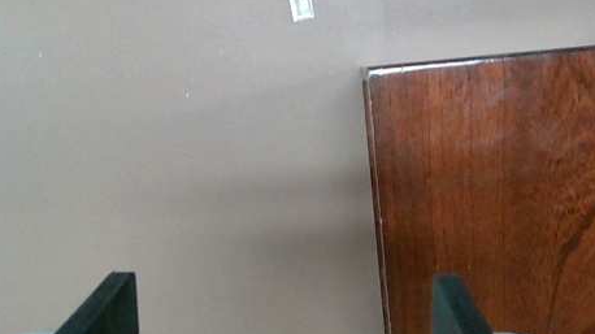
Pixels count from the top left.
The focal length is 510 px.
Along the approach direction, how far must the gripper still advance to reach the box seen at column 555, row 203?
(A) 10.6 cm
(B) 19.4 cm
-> B
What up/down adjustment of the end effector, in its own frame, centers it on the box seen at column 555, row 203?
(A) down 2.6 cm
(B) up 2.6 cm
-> A
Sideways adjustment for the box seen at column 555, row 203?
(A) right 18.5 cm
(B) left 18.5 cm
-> A
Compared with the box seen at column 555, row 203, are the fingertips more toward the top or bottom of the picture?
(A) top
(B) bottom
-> B
